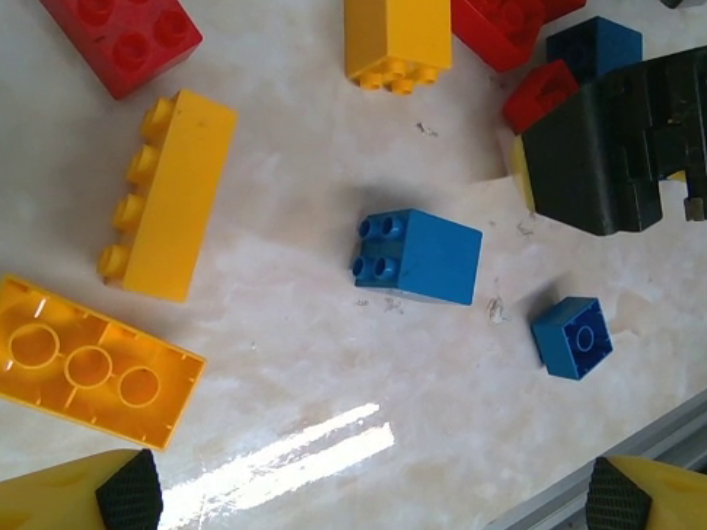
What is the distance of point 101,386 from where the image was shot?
0.571 feet

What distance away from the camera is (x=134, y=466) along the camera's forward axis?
8.6 cm

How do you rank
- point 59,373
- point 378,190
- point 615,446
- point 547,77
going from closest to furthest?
1. point 59,373
2. point 378,190
3. point 547,77
4. point 615,446

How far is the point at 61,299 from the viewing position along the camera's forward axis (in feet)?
0.55

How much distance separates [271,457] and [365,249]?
0.09m

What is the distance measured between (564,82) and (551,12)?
3.9 cm

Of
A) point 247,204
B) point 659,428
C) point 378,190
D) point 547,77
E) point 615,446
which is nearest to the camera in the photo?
point 247,204

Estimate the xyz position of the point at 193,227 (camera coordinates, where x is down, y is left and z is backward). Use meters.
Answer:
(-0.011, 0.049, -0.177)

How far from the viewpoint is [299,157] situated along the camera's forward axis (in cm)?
23.1

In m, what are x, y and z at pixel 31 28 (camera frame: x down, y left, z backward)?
(-0.075, 0.102, -0.183)

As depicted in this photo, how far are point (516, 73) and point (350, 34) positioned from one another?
0.10 meters

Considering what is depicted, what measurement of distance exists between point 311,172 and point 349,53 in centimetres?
5.3

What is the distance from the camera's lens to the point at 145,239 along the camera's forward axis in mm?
170

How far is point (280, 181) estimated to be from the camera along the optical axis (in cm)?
22.7

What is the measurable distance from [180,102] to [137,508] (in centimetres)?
12.5

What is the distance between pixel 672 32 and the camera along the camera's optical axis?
37.0 centimetres

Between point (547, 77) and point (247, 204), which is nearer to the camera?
point (247, 204)

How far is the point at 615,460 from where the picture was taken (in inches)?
3.32

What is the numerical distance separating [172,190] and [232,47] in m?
0.07

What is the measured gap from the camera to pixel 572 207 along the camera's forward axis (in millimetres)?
237

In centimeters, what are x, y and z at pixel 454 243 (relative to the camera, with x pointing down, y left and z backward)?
(-0.8, -4.1, -23.1)

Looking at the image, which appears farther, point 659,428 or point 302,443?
point 659,428

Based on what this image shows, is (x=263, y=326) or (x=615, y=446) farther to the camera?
(x=615, y=446)
